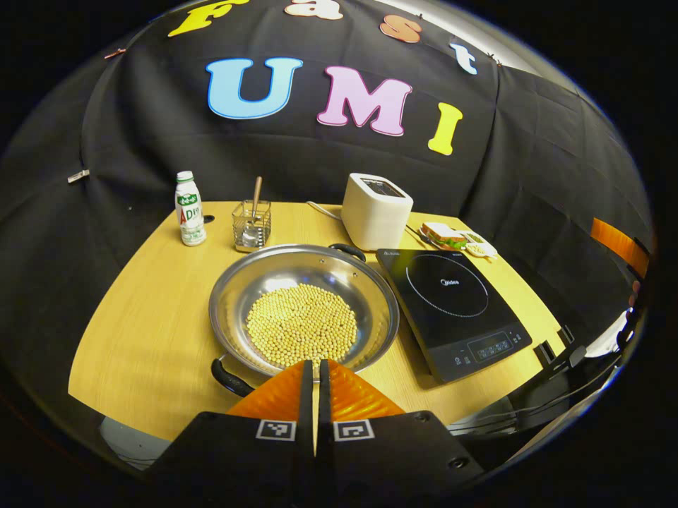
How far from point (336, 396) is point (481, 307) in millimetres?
400

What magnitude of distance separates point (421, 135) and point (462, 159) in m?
0.283

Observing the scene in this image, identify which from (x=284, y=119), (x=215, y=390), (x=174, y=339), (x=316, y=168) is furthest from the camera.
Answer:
(x=316, y=168)

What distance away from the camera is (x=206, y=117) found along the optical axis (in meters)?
0.556

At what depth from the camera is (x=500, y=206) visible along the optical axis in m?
0.992

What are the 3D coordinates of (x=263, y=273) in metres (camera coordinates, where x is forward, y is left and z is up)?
(0.376, 0.128, -0.038)

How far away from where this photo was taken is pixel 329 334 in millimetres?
330

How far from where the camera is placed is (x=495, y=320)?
0.346 meters

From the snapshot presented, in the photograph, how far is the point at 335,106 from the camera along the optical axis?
66.1cm

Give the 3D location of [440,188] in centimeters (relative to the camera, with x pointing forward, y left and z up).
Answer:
(100.4, -50.2, 36.7)

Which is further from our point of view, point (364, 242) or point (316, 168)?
point (316, 168)

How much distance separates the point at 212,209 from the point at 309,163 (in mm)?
410

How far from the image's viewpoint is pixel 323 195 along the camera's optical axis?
0.918 metres

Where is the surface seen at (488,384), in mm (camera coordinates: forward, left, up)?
(276, -279, -261)

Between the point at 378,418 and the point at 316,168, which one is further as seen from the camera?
the point at 316,168

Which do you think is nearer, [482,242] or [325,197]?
[482,242]

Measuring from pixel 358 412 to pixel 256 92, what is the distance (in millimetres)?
897

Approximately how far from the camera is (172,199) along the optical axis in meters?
0.692

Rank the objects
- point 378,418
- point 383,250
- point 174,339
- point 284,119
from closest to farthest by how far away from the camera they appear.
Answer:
point 378,418
point 174,339
point 383,250
point 284,119

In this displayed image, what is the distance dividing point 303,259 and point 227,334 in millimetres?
200

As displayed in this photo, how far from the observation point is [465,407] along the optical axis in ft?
0.780

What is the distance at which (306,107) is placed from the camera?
0.642 meters

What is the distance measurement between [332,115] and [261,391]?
2.889 ft
